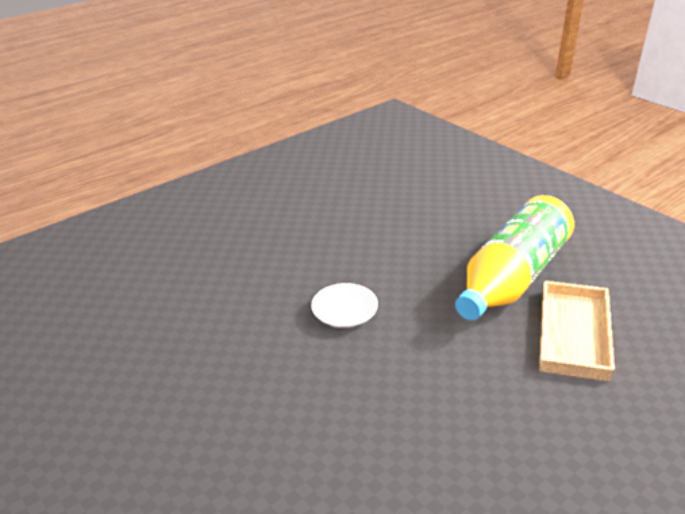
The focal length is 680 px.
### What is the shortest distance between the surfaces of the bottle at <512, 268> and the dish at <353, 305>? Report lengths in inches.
3 inches

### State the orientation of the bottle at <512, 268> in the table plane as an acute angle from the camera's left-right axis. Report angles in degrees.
54°

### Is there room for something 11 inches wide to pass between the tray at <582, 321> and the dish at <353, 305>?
nope

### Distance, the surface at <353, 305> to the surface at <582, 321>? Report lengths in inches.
10 inches

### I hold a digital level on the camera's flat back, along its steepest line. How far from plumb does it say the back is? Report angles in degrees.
35°

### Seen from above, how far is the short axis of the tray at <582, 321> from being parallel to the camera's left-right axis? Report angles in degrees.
15°

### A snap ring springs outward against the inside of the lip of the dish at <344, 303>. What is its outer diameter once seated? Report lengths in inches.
3 inches

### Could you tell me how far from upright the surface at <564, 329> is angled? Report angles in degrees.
90°

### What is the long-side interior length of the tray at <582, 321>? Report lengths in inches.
5 inches

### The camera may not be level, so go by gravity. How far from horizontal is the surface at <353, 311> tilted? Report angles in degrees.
0°

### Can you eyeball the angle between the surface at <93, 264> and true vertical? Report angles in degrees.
90°

